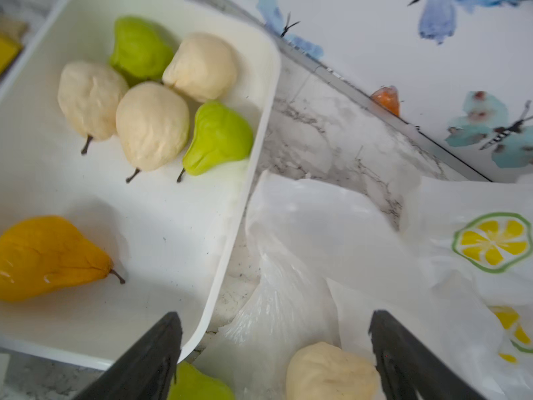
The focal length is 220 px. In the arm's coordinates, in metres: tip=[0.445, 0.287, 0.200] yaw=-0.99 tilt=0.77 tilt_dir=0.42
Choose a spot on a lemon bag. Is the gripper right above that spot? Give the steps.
Lemon bag: at (507, 234)
Going straight down, the gripper lands at: (248, 290)
Gap right in the picture ≈ 0.240 m
Gap up in the picture ≈ 0.054 m
Picture right, in the arm's axes = (cos(yaw), sin(yaw)) = (cos(-0.99), sin(-0.99)) = (0.549, -0.836)
Picture up, in the arm's axes = (-sin(yaw), cos(yaw)) = (0.836, 0.549)
Move = gap right × picture right + gap up × picture up = 0.240 × (0.549, -0.836) + 0.054 × (0.836, 0.549) = (0.177, -0.171) m
Target = tip + move = (0.445, 0.287) + (0.177, -0.171) = (0.622, 0.116) m
Distance to move = √(0.177² + (-0.171)²) = 0.246 m
Lined up (within 0.02 m)? 0.246 ≥ 0.02, so no
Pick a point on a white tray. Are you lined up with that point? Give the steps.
White tray: at (163, 225)
Going straight down, the gripper lands at: (248, 290)
Gap right in the picture ≈ -0.103 m
Gap up in the picture ≈ 0.069 m
Picture right, in the arm's axes = (cos(yaw), sin(yaw)) = (cos(-0.99), sin(-0.99)) = (0.549, -0.836)
Picture up, in the arm's axes = (-sin(yaw), cos(yaw)) = (0.836, 0.549)
Move = gap right × picture right + gap up × picture up = -0.103 × (0.549, -0.836) + 0.069 × (0.836, 0.549) = (0.001, 0.124) m
Target = tip + move = (0.445, 0.287) + (0.001, 0.124) = (0.446, 0.411) m
Distance to move = √(0.001² + 0.124²) = 0.124 m
Lined up (within 0.02 m)? 0.124 ≥ 0.02, so no
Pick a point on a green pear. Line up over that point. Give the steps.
Green pear: at (223, 134)
Going straight down, the gripper lands at: (248, 290)
Gap right in the picture ≈ -0.035 m
Gap up in the picture ≈ 0.152 m
Picture right, in the arm's axes = (cos(yaw), sin(yaw)) = (cos(-0.99), sin(-0.99)) = (0.549, -0.836)
Picture up, in the arm's axes = (-sin(yaw), cos(yaw)) = (0.836, 0.549)
Move = gap right × picture right + gap up × picture up = -0.035 × (0.549, -0.836) + 0.152 × (0.836, 0.549) = (0.108, 0.113) m
Target = tip + move = (0.445, 0.287) + (0.108, 0.113) = (0.553, 0.400) m
Distance to move = √(0.108² + 0.113²) = 0.156 m
Already lined up (within 0.02 m)? 0.156 ≥ 0.02, so no
